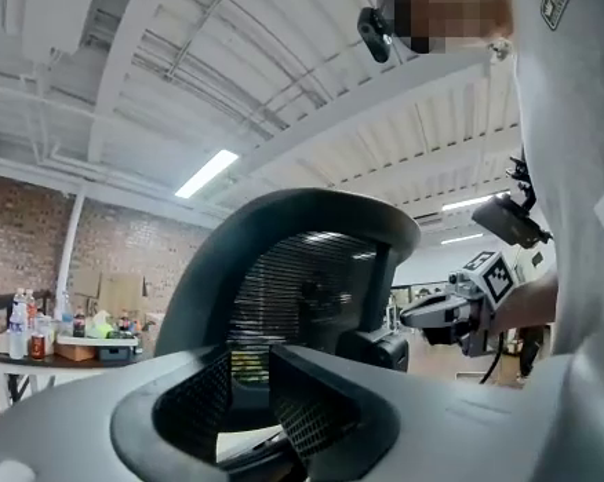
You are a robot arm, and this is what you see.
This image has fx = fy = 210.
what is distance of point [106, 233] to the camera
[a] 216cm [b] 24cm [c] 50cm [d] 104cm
a

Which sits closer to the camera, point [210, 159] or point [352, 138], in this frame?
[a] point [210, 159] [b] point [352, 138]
a

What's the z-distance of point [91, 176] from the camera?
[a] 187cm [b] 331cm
a

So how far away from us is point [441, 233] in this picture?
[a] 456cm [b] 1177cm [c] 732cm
a

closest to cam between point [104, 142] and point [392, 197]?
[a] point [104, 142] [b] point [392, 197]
a

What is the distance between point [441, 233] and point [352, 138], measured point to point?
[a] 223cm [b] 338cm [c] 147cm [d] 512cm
b

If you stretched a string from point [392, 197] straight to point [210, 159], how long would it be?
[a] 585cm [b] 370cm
b

